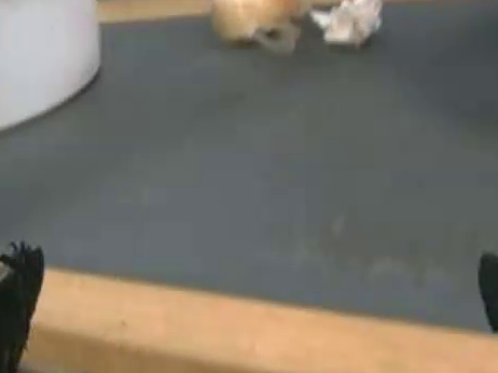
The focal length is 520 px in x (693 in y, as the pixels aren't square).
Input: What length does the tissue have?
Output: 5.2cm
